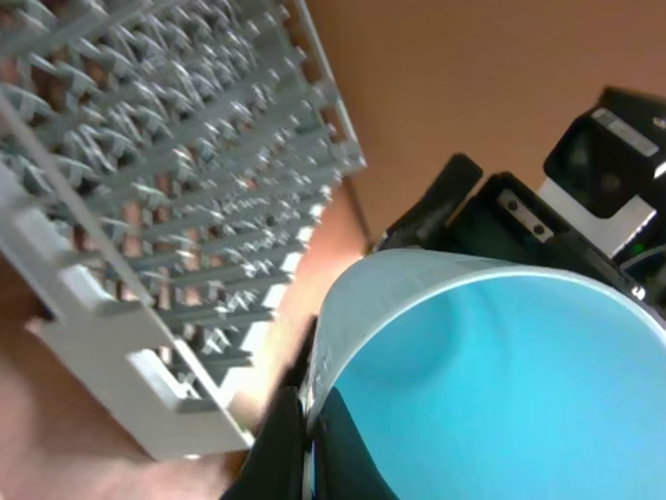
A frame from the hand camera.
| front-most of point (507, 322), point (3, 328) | point (507, 322) |
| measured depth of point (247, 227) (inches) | 20.6 |
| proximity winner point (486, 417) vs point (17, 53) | point (486, 417) |
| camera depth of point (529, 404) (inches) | 5.3 |
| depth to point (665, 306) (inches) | 11.9 |
